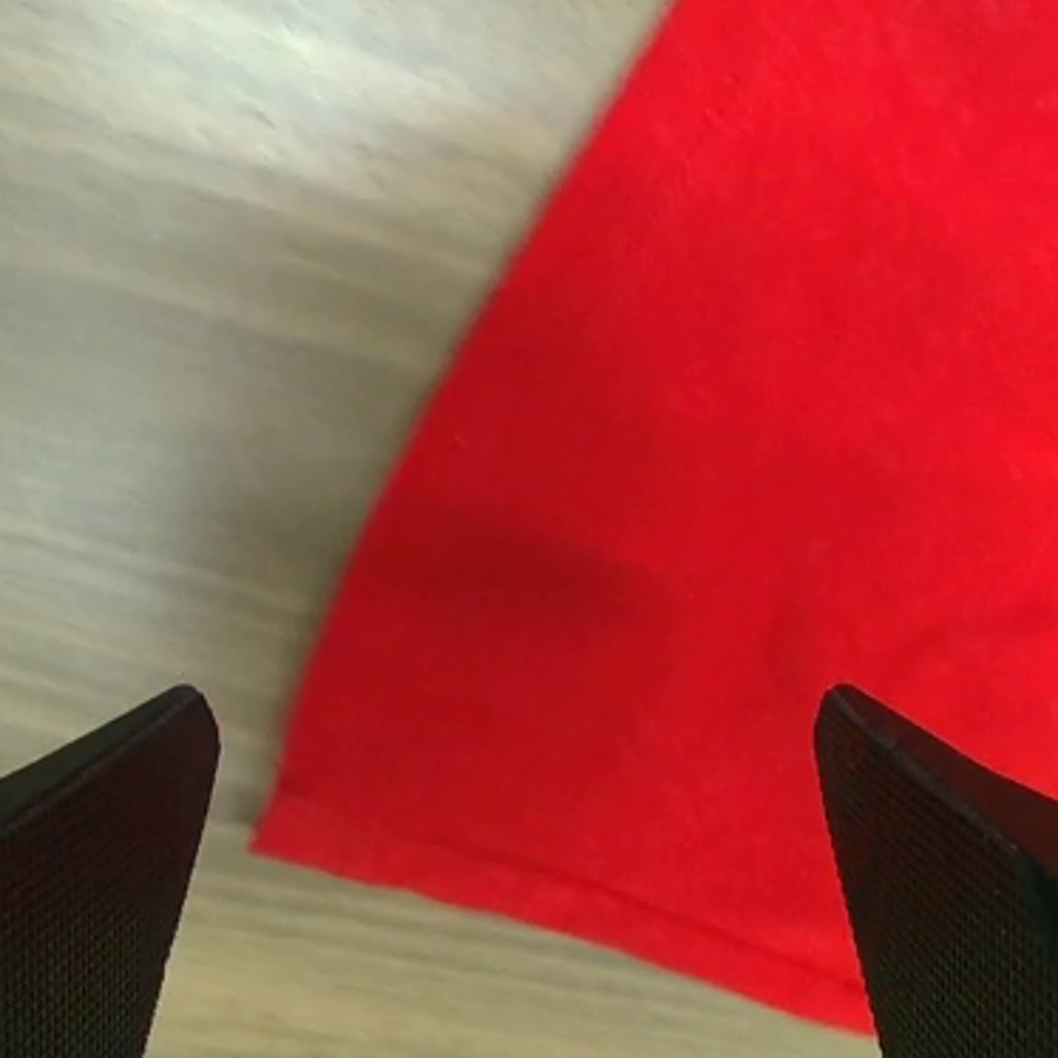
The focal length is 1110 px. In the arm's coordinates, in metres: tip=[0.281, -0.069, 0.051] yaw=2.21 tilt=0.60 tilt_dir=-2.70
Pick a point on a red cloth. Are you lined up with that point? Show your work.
Red cloth: at (965, 350)
Going straight down, the gripper lands at: (486, 620)
Error right in the picture ≈ 0.079 m
Error up in the picture ≈ 0.045 m
Picture right, in the arm's axes = (cos(yaw), sin(yaw)) = (cos(2.21), sin(2.21)) = (-0.597, 0.803)
Picture up, in the arm's axes = (-sin(yaw), cos(yaw)) = (-0.803, -0.597)
Move = error right × picture right + error up × picture up = 0.079 × (-0.597, 0.803) + 0.045 × (-0.803, -0.597) = (-0.083, 0.037) m
New position = tip + move = (0.281, -0.069) + (-0.083, 0.037) = (0.198, -0.032) m
Length of the move = √((-0.083)² + 0.037²) = 0.091 m
Lined up (within 0.02 m)? 0.091 ≥ 0.02, so no
